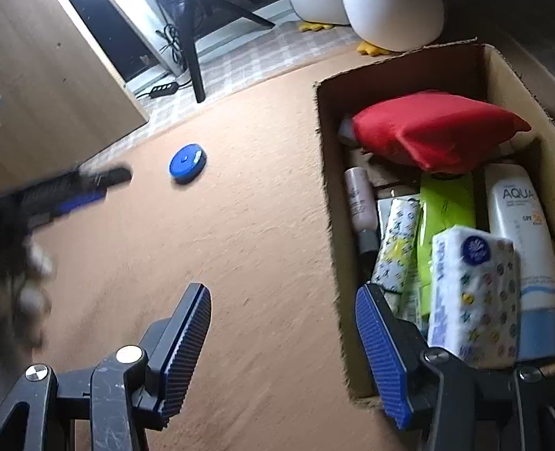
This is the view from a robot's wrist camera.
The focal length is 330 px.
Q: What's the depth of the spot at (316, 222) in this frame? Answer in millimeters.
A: approx. 289 mm
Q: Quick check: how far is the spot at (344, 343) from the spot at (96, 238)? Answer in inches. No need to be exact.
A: approx. 15 in
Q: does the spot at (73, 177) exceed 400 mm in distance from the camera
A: no
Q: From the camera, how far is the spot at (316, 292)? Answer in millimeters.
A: approx. 259 mm
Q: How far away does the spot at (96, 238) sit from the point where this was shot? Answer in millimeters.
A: approx. 424 mm
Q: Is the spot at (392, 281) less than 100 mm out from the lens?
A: no
